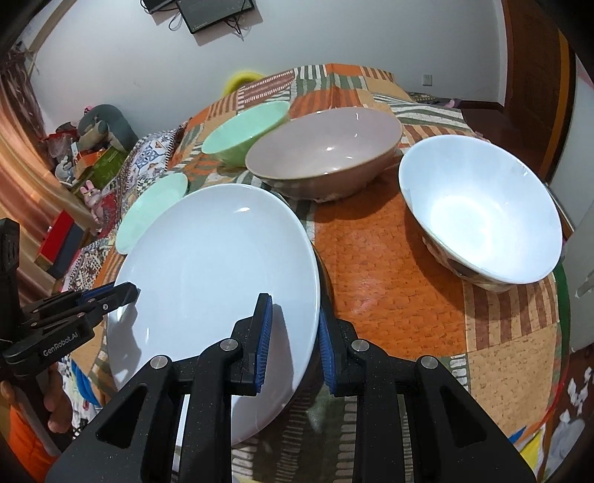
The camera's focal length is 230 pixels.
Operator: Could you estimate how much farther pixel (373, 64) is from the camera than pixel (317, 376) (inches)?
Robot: 37
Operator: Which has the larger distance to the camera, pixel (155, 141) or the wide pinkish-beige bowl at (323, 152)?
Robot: pixel (155, 141)
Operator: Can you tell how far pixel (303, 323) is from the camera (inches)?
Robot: 4
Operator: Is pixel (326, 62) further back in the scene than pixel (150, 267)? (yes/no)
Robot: Yes
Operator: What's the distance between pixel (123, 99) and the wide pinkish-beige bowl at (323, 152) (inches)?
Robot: 69
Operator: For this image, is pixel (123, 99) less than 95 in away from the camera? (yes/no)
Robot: Yes
